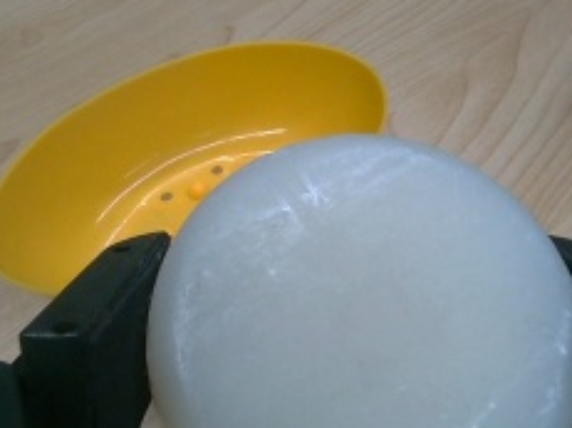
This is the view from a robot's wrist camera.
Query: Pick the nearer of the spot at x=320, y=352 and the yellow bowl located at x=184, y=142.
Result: the spot at x=320, y=352
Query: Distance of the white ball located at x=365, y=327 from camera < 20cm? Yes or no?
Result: yes
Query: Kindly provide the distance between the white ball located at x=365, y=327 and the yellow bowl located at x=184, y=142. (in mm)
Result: 136mm
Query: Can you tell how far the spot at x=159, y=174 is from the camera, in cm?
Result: 18.9cm
